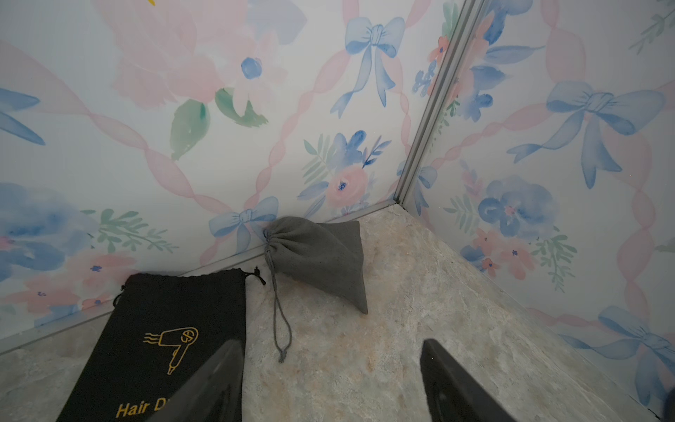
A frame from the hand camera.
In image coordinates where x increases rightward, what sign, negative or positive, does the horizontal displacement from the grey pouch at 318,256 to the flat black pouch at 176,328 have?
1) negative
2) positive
1
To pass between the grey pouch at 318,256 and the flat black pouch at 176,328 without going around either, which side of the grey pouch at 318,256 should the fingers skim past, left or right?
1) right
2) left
2
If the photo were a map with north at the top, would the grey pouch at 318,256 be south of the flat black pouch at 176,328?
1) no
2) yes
1
